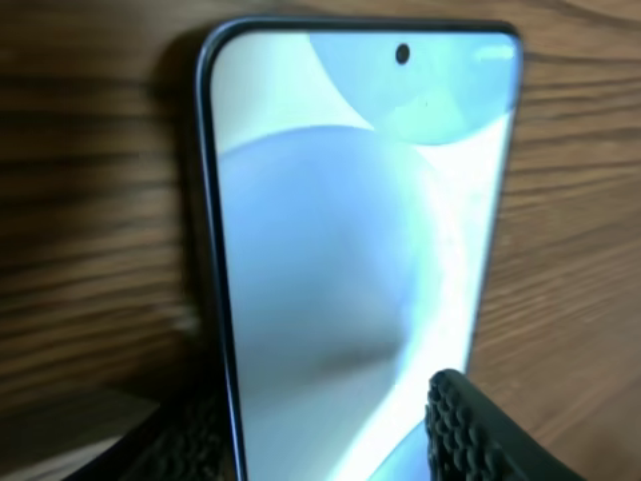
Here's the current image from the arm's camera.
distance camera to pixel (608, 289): 18.0 centimeters
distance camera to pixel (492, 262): 13.3 centimeters
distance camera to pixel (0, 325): 7.0 centimeters
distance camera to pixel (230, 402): 8.8 centimeters
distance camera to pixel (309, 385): 9.8 centimeters
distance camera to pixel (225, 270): 7.7 centimeters
